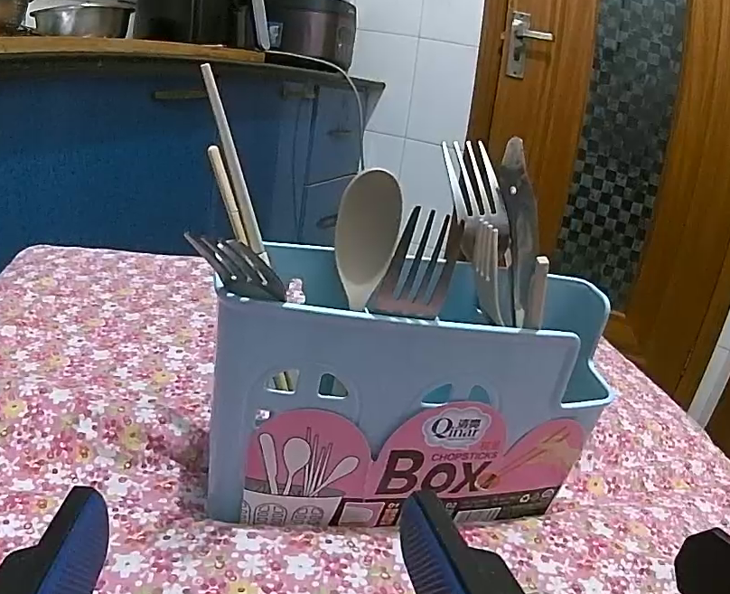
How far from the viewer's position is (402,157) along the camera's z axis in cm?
157.3

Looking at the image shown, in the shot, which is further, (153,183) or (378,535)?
(153,183)

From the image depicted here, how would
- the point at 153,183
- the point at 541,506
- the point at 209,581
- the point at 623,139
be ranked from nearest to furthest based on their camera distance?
1. the point at 209,581
2. the point at 541,506
3. the point at 153,183
4. the point at 623,139

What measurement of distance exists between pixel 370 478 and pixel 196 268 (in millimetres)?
321

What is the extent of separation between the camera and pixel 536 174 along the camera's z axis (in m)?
1.42

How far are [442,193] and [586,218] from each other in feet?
1.37

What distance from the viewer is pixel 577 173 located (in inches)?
55.20

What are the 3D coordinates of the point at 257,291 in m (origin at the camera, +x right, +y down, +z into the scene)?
(-0.037, -0.002, 0.188)

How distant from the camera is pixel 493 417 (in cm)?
22.7

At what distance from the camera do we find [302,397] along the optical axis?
20.5cm

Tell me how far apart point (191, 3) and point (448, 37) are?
0.73 m

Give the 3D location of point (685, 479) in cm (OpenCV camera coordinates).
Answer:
(22.5, 11.4, 32.0)

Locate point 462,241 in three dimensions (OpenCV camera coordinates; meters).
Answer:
(0.046, -0.026, 0.257)

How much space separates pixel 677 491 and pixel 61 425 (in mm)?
371

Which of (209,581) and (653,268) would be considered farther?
(653,268)

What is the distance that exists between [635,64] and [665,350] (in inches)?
31.07

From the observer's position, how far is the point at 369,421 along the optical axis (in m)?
0.21

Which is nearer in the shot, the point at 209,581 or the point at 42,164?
the point at 209,581

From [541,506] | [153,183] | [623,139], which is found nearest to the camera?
[541,506]

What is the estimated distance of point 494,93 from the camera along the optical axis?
1395 mm

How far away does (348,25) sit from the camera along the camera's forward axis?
1350mm

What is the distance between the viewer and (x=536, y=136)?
1392 mm

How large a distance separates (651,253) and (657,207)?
4.99 inches
